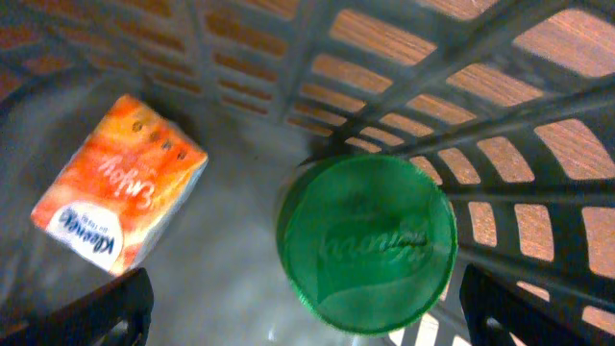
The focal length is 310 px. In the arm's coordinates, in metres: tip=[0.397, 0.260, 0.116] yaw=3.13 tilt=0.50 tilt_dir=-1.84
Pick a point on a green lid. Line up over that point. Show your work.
Green lid: at (365, 244)
Where the gripper would land: (297, 266)
Error right in the image ≈ 0.024 m
Error up in the image ≈ 0.009 m
Image right, in the arm's axes = (cos(yaw), sin(yaw)) = (cos(3.13), sin(3.13)) = (-1.000, 0.012)
Image up, in the arm's axes = (-sin(yaw), cos(yaw)) = (-0.012, -1.000)
Move = error right × image right + error up × image up = 0.024 × (-1.000, 0.012) + 0.009 × (-0.012, -1.000) = (-0.024, -0.009) m
New position = tip + move = (0.397, 0.260) + (-0.024, -0.009) = (0.373, 0.251) m
Length of the move = √((-0.024)² + (-0.009)²) = 0.026 m
Lined up already (within 0.02 m)? 0.026 ≥ 0.02, so no
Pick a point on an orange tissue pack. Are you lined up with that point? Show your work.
Orange tissue pack: at (121, 192)
Where the gripper would land: (297, 266)
Error right in the image ≈ -0.081 m
Error up in the image ≈ 0.025 m
Image right, in the arm's axes = (cos(yaw), sin(yaw)) = (cos(3.13), sin(3.13)) = (-1.000, 0.012)
Image up, in the arm's axes = (-sin(yaw), cos(yaw)) = (-0.012, -1.000)
Move = error right × image right + error up × image up = -0.081 × (-1.000, 0.012) + 0.025 × (-0.012, -1.000) = (0.081, -0.026) m
New position = tip + move = (0.397, 0.260) + (0.081, -0.026) = (0.478, 0.234) m
Length of the move = √(0.081² + (-0.026)²) = 0.085 m
Lined up (within 0.02 m)? 0.085 ≥ 0.02, so no
